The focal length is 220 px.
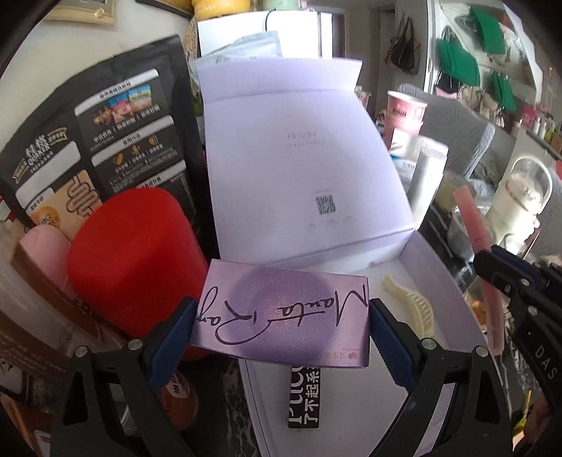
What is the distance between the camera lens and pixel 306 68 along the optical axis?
0.219m

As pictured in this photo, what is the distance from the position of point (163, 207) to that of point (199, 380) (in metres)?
0.170

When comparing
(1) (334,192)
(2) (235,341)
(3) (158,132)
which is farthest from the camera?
(1) (334,192)

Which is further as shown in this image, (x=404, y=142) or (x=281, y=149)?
(x=404, y=142)

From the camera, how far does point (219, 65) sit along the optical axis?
190 millimetres

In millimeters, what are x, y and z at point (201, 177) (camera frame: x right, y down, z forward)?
(-89, -68, 226)

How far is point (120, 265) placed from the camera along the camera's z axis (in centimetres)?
9.4

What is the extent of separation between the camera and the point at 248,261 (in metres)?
0.197

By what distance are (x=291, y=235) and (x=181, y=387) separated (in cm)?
17.4

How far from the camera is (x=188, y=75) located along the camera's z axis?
15.0 cm

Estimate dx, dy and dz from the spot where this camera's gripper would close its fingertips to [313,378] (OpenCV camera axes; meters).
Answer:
(0.029, 0.086, 0.025)

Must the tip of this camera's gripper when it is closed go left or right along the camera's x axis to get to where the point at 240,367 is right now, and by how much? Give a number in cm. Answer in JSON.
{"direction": "left", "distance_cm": 2.9}

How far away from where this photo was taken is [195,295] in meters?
0.142

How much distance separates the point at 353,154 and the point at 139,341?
260mm

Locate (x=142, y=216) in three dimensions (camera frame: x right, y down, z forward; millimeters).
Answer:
(-86, -14, 114)

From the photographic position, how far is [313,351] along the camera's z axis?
8.9 centimetres

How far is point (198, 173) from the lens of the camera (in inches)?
8.66

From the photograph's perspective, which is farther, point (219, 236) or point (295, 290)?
point (219, 236)

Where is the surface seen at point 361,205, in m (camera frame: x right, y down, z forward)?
(0.088, -0.034, 0.218)

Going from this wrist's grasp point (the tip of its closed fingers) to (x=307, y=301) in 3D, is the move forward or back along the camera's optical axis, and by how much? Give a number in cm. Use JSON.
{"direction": "back", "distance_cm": 2.7}

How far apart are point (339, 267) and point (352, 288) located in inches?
5.09

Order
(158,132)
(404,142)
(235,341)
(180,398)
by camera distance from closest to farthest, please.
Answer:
(235,341) < (180,398) < (158,132) < (404,142)

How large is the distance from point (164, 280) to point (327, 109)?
0.269 metres

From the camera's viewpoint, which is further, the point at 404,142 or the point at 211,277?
the point at 404,142

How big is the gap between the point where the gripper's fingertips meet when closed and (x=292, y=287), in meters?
0.025

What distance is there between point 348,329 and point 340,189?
0.160m

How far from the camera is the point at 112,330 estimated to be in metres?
0.101
